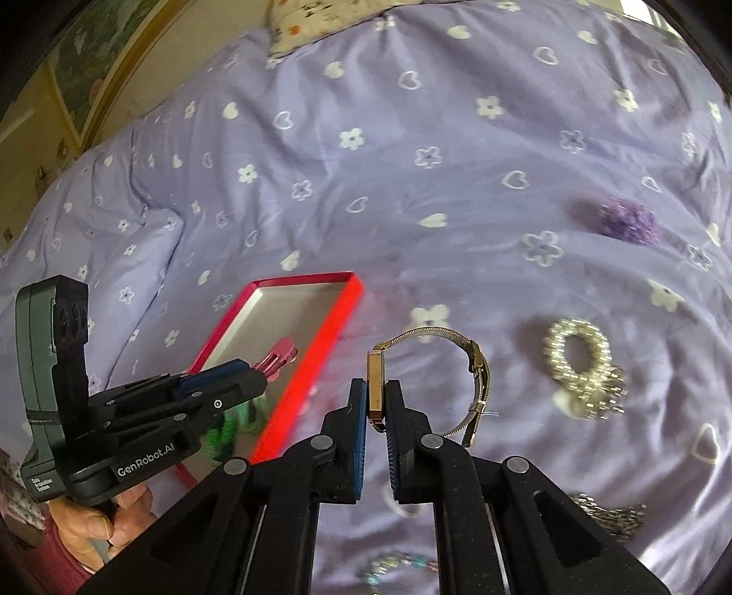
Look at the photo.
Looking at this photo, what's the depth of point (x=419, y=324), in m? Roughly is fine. Roughly 0.26 m.
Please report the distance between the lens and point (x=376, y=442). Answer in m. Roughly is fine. The depth is 0.20 m.
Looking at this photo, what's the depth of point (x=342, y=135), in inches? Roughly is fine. Roughly 17 in.
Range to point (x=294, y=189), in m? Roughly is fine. Approximately 0.50 m.
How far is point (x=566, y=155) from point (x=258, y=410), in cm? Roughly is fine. It comes to 53 cm.
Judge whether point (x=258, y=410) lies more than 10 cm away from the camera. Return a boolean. true
